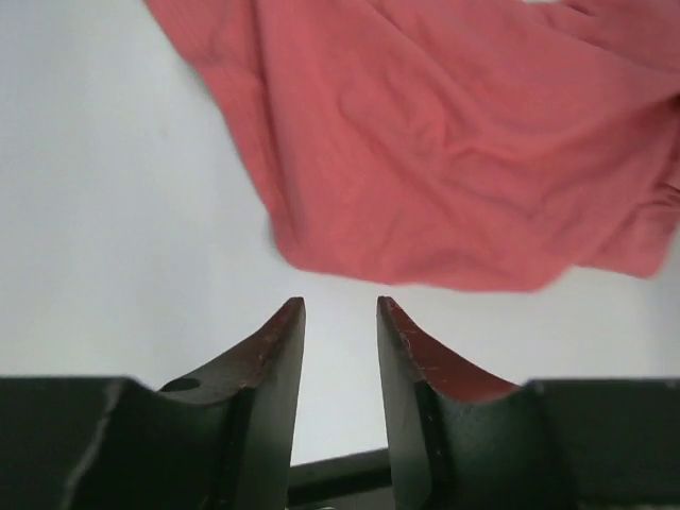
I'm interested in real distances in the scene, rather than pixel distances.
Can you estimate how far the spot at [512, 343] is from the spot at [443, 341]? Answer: 0.066 m.
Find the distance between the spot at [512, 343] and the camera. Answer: 0.370 m.
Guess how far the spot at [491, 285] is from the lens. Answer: 0.360 m.
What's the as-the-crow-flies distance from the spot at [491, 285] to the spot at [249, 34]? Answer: 0.291 m.
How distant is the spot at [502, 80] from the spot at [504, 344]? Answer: 0.232 m.
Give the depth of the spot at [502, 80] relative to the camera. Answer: 0.348 m.
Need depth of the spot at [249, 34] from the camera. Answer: 0.326 m.
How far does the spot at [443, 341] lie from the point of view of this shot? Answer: 0.364 m.
